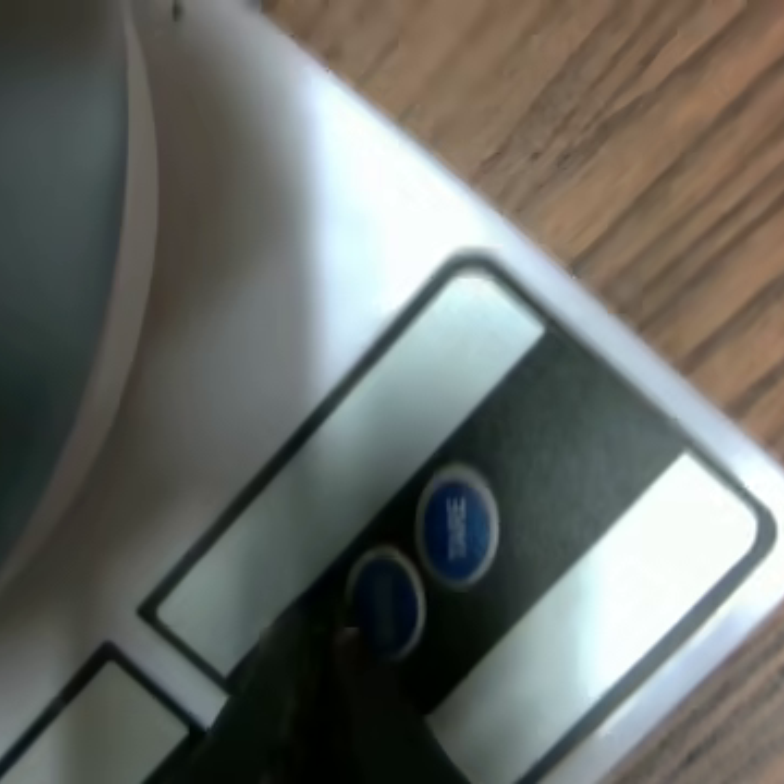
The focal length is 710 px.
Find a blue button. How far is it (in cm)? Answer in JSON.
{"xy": [456, 510], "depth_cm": 9.3}
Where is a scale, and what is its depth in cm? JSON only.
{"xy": [380, 347], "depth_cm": 9.3}
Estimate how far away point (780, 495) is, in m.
0.090
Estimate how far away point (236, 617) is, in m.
0.097
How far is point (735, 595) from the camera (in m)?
0.091
